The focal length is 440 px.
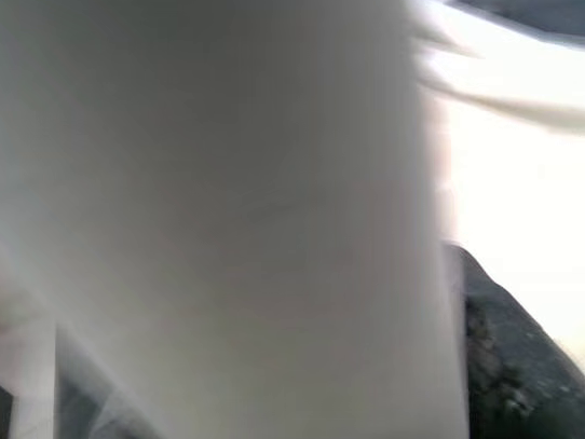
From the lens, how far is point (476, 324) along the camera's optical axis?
65 millimetres

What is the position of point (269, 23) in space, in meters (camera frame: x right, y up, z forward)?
(-0.002, 0.019, 0.043)

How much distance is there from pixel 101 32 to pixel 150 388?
0.150ft

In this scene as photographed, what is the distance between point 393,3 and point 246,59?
1.8 cm

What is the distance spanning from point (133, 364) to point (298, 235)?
3.0cm

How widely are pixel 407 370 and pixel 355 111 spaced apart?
36 mm

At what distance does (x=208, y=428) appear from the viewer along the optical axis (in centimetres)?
6.3

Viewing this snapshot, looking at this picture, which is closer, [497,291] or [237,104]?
[237,104]

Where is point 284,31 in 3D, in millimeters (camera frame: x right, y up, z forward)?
(-1, 18, 43)

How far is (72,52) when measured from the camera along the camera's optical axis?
0.041 meters

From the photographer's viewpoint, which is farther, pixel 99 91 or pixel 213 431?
pixel 213 431

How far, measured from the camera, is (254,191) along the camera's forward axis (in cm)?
4.8

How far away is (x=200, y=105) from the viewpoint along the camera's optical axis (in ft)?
0.145

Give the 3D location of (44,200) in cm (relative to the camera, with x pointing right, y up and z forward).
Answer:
(-2.7, 0.2, 4.8)

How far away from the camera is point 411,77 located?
0.170ft

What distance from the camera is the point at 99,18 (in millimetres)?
40

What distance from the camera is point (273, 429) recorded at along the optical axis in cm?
6.2

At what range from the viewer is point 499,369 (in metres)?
0.060
